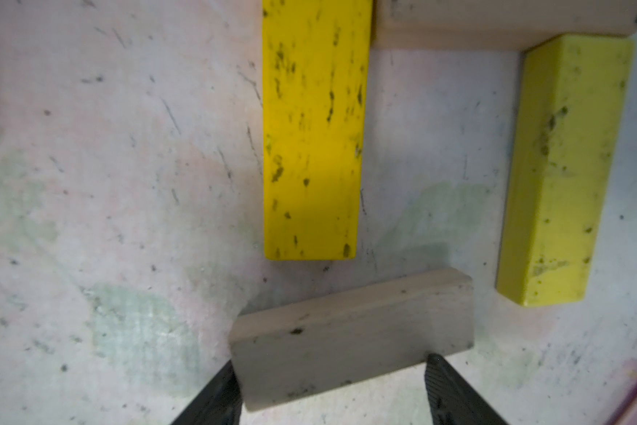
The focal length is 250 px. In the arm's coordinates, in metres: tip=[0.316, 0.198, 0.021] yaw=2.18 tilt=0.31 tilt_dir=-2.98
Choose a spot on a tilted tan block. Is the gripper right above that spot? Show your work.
Tilted tan block: pixel (351, 332)
Going straight down, the gripper lands at: (330, 366)
Gap right in the picture ≈ 0.006 m
Gap up in the picture ≈ 0.018 m
Picture right, in the arm's axes = (cos(yaw), sin(yaw)) = (cos(2.18), sin(2.18)) = (-0.572, 0.820)
Picture up, in the arm's axes = (-sin(yaw), cos(yaw)) = (-0.820, -0.572)
Move = gap right × picture right + gap up × picture up = 0.006 × (-0.572, 0.820) + 0.018 × (-0.820, -0.572) = (-0.018, -0.005) m
New position = tip + move = (0.316, 0.198) + (-0.018, -0.005) = (0.298, 0.193) m
Length of the move = √((-0.018)² + (-0.005)²) = 0.019 m
Lined up (within 0.02 m)? 0.019 < 0.02, so yes
